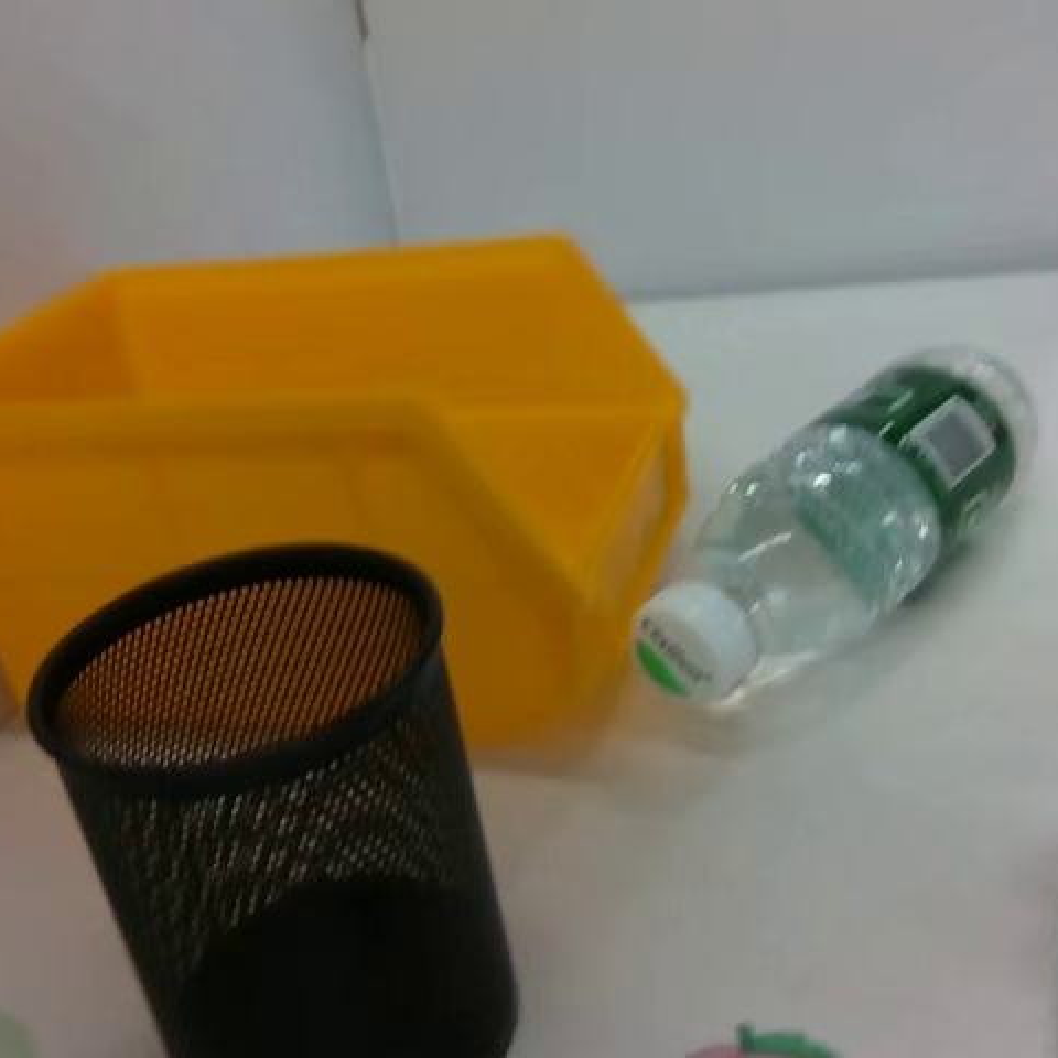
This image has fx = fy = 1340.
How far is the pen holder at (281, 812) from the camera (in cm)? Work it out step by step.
True size ≈ 7.4 cm
Edges: (93, 860), (470, 785)
Size in pixels = √((470 - 93)² + (860 - 785)²) = 384 px
Distance from the camera = focal length × true size / size in pixels = 1340 × 7.4 / 384 = 25.8 cm
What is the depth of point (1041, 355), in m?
0.59
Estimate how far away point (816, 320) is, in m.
0.69
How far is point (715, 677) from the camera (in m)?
0.36
